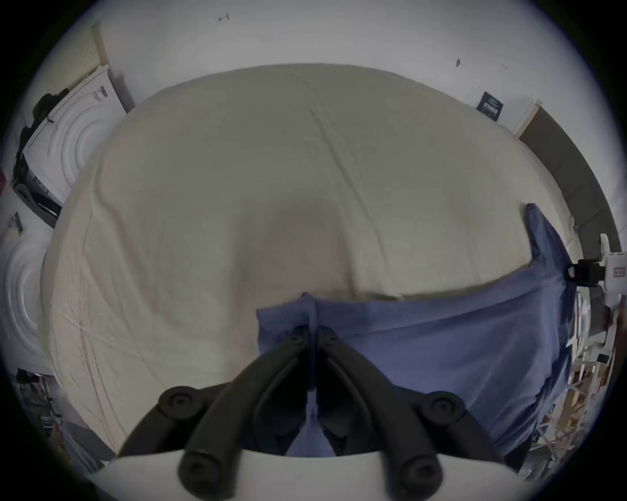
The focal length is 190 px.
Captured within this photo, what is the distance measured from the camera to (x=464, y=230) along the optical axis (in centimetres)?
18.2

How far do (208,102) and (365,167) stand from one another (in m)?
0.405

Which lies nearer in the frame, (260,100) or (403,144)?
(403,144)

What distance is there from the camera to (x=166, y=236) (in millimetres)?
162

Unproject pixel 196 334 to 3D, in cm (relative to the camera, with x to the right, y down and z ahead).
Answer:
(-10.4, 7.3, 13.2)

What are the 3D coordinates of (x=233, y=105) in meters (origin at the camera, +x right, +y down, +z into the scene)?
(-0.161, -0.293, 0.273)

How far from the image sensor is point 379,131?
24.0cm

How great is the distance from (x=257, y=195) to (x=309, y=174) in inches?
2.38

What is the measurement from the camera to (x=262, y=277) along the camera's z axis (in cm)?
15.2

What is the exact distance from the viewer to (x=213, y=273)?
0.496 feet

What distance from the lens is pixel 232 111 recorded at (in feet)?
0.854

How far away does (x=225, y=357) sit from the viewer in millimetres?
127

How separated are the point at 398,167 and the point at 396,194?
5.2cm

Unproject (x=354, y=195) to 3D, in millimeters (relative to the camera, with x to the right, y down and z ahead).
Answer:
(42, -58, 186)

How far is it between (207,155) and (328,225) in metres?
0.198

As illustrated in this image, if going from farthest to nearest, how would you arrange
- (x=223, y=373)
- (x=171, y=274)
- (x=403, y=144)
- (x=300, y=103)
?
(x=300, y=103) > (x=403, y=144) > (x=171, y=274) > (x=223, y=373)

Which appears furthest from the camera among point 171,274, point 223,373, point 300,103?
point 300,103

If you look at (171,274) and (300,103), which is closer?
(171,274)

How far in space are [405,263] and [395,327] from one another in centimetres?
6.0

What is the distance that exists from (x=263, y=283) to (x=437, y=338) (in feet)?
0.586

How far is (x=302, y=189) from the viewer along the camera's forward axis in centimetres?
18.6

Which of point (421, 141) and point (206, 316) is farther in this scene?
point (421, 141)

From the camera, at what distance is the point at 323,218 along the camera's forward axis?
17.4cm
